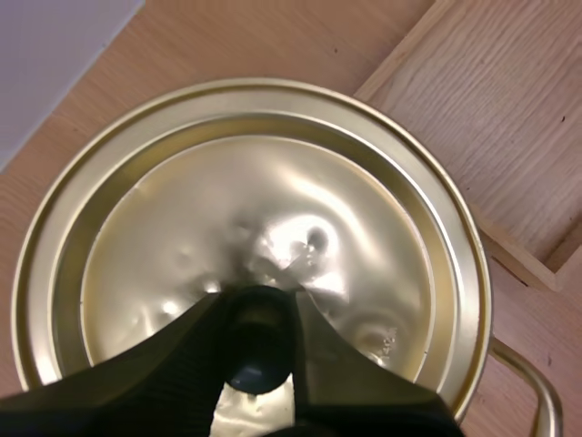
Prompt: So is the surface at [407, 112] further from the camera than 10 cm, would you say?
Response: yep

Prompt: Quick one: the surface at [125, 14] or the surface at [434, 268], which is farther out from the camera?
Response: the surface at [125, 14]

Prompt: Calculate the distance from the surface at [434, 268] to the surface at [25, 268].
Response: 15.0 cm

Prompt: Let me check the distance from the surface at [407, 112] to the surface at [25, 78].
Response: 24.4 cm

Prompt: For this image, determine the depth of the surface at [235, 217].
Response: 13.5 cm

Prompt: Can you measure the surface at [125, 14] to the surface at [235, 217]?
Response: 18.1 cm

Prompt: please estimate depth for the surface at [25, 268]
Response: 12.4 cm

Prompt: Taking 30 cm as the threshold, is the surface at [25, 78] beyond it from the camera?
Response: nope

